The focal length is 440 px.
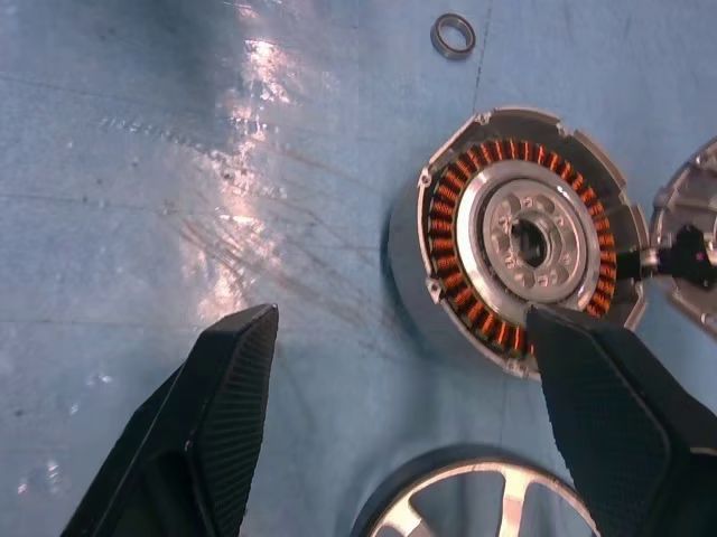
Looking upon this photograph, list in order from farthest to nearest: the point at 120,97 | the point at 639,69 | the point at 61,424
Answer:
the point at 639,69
the point at 120,97
the point at 61,424

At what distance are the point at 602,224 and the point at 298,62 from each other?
13.3cm

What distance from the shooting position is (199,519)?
0.205ft

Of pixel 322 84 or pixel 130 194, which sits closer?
pixel 130 194

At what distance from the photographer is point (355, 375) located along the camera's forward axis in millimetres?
152

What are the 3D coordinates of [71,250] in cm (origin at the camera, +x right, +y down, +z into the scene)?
(-8.5, -0.5, 13.1)

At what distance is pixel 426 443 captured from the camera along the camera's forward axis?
6.14 inches

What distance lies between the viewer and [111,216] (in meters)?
0.137

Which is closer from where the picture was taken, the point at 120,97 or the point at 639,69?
the point at 120,97

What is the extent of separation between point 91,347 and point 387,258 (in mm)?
100

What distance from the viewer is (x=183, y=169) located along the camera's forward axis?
0.482 feet

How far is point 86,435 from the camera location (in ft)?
0.403

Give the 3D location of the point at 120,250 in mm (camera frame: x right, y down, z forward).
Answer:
(-72, -6, 136)

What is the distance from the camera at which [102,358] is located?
128 mm

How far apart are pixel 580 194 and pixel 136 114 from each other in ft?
0.536

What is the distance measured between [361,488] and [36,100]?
161 millimetres

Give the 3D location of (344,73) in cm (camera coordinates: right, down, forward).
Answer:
(-0.3, -7.8, 17.5)

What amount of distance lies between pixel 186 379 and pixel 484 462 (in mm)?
103

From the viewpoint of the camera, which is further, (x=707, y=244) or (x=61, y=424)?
(x=707, y=244)

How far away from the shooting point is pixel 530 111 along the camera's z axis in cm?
16.4

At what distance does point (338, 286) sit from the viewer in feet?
0.514

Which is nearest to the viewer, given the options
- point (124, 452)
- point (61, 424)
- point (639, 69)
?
point (124, 452)

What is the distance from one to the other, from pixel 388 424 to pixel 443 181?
0.086 meters
